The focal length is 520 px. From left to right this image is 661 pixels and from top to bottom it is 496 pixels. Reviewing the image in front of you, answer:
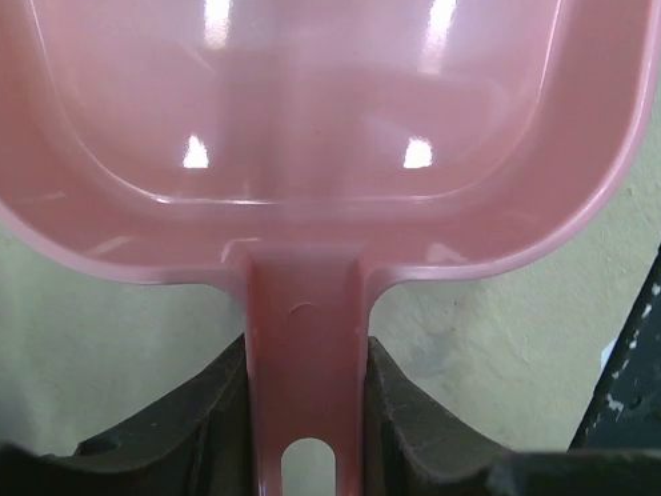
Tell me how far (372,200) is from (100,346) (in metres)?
0.113

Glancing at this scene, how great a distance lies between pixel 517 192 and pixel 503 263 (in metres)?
0.032

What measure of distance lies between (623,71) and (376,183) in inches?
2.40

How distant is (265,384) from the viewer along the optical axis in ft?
0.372

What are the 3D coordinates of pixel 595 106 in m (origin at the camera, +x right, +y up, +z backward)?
(0.059, 0.032, -0.115)

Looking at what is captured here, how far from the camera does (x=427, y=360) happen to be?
19.1 cm

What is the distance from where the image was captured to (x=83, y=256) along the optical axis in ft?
0.335

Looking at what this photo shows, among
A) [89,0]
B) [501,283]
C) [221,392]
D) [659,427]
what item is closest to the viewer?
[221,392]

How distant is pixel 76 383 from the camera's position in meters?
0.190

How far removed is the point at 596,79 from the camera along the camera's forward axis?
116mm

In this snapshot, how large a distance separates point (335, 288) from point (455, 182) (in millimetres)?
50

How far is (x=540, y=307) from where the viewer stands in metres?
0.182

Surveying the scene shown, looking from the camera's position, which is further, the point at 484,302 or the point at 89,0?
the point at 484,302

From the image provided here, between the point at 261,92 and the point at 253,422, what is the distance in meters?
0.079

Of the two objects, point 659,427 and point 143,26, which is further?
point 659,427

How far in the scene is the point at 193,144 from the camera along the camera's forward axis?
0.134 metres

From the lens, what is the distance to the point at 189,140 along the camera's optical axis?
13.4 cm

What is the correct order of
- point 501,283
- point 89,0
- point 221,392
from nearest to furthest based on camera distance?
1. point 221,392
2. point 89,0
3. point 501,283

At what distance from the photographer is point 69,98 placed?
5.07 inches

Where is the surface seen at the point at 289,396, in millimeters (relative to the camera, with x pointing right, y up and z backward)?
(-9, -33, -114)

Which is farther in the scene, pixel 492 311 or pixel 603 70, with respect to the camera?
pixel 492 311

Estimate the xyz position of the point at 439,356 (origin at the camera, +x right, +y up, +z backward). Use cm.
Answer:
(4.0, -4.0, -19.0)

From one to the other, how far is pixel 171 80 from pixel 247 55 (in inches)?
0.78
